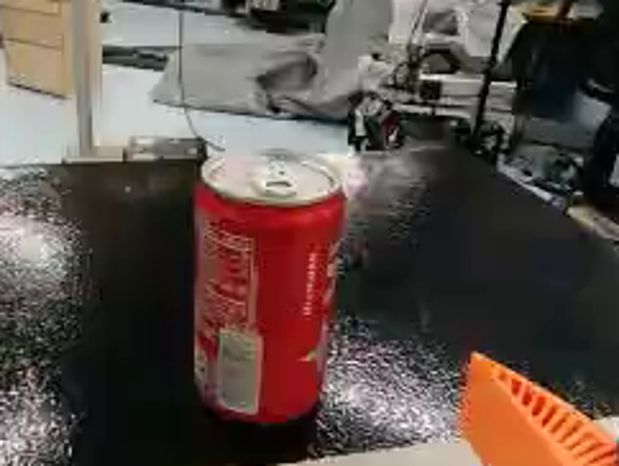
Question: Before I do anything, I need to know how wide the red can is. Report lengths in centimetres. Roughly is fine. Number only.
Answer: 5

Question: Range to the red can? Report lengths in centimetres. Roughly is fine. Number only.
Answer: 23

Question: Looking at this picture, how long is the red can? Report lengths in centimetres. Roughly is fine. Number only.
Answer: 11

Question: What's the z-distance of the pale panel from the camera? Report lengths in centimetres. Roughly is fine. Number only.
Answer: 25

